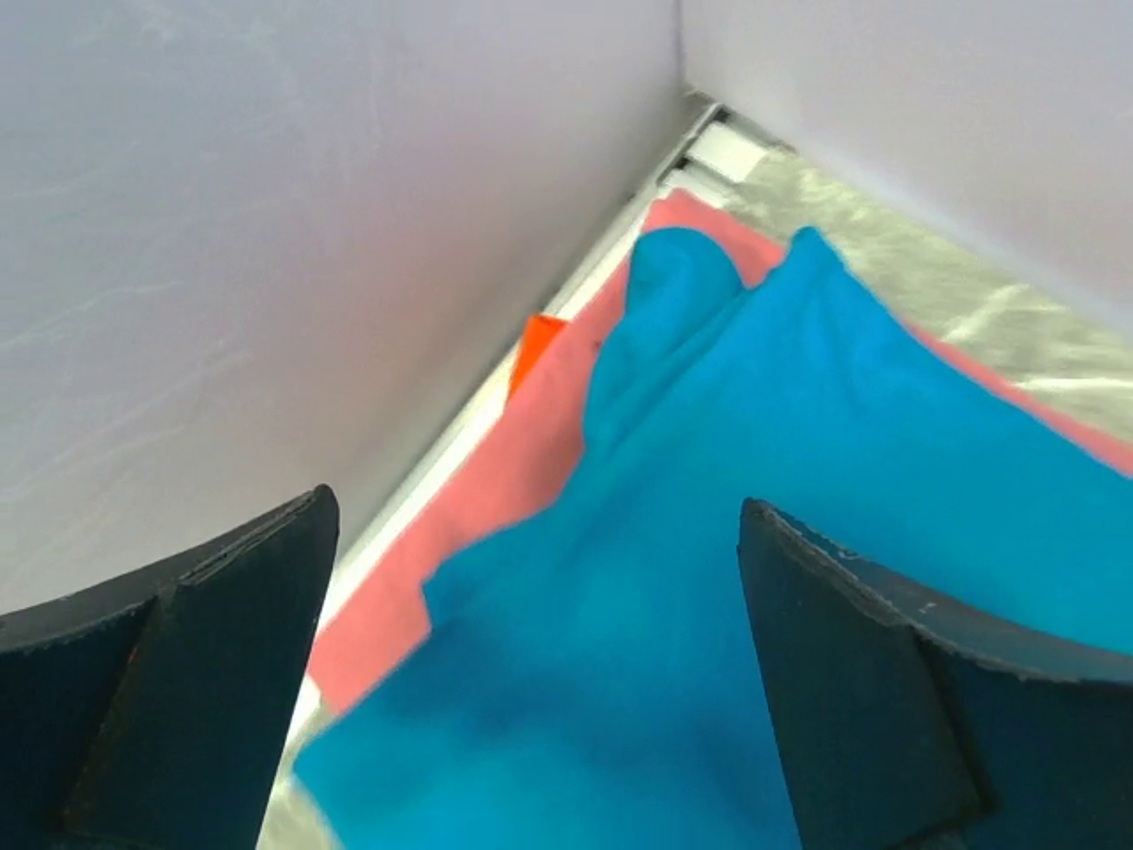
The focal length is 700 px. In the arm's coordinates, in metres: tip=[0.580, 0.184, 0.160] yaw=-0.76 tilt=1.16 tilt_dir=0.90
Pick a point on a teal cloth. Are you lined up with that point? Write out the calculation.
Teal cloth: at (579, 707)
Spot straight below the gripper: (582, 541)
Gap right in the picture ≈ -0.001 m
Gap up in the picture ≈ -0.045 m
Picture right, in the arm's axes = (cos(yaw), sin(yaw)) = (cos(-0.76), sin(-0.76)) = (0.725, -0.689)
Picture up, in the arm's axes = (-sin(yaw), cos(yaw)) = (0.689, 0.725)
Move = gap right * picture right + gap up * picture up = -0.001 * (0.725, -0.689) + (-0.045) * (0.689, 0.725) = (-0.032, -0.032) m
Goal = tip + move = (0.580, 0.184) + (-0.032, -0.032) = (0.548, 0.152) m
Length of the move = sqrt((-0.032)^2 + (-0.032)^2) = 0.045 m
Lined up (within 0.02 m)? 0.045 >= 0.02, so no
